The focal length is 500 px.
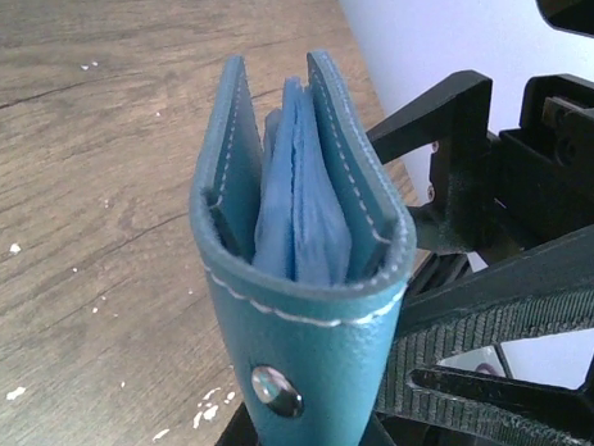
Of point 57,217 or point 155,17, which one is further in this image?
point 155,17

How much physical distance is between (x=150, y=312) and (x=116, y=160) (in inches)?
4.07

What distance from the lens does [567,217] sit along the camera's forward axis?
0.480 feet

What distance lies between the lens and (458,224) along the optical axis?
18.5cm

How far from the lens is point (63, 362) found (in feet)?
0.944

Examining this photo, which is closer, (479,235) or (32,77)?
(479,235)

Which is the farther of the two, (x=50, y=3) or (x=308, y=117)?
(x=50, y=3)

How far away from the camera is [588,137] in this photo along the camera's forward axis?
0.127 m

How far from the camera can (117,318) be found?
1.036ft

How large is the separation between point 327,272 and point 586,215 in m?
0.109

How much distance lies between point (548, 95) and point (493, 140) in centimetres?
2.2

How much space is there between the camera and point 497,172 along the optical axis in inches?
6.99

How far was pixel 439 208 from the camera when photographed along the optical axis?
0.185 meters

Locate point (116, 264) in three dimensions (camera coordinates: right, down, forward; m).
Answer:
(-0.116, 0.027, 0.322)

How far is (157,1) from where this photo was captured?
1.260 ft

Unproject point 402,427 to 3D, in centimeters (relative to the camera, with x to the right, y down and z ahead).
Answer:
(9.2, 17.8, 43.2)

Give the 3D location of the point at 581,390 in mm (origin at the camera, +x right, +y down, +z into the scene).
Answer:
(65, 38, 112)

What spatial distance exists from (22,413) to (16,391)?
12mm

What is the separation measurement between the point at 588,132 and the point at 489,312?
0.223 ft

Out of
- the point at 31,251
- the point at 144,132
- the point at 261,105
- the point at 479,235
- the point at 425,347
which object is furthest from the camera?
the point at 261,105

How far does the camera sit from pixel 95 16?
34.3 cm

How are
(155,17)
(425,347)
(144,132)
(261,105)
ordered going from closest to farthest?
(425,347), (144,132), (155,17), (261,105)

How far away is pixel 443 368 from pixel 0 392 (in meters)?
0.250
